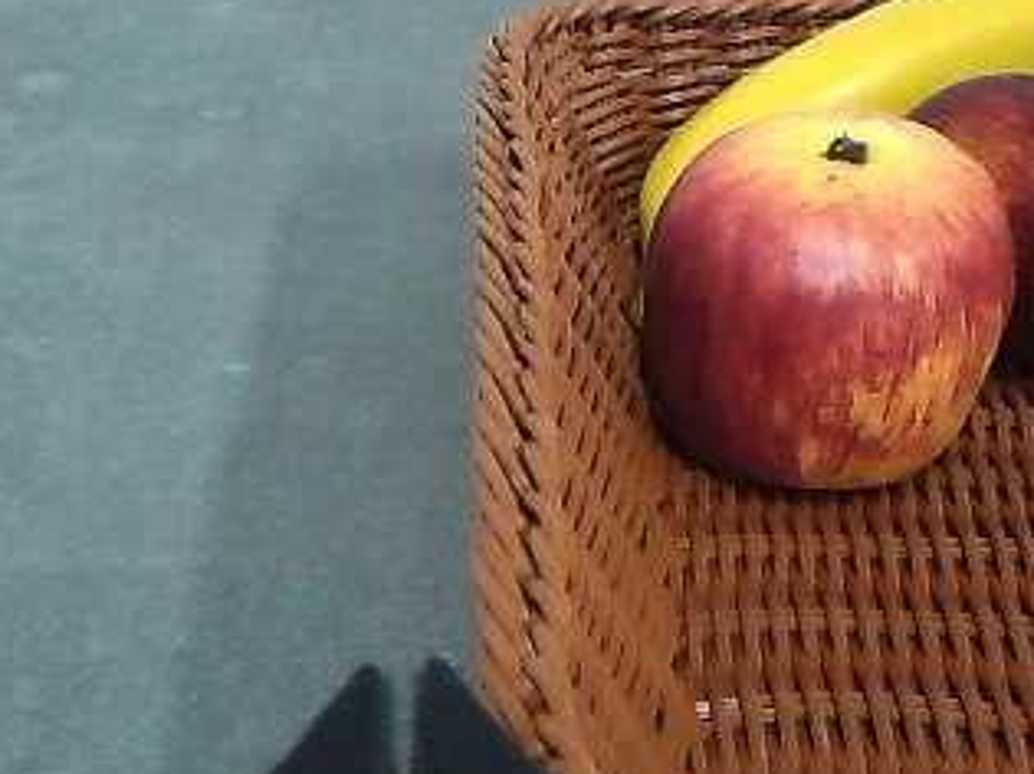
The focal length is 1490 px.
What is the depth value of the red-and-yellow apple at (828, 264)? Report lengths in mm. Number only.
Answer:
270
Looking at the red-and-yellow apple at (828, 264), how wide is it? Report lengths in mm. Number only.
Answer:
68
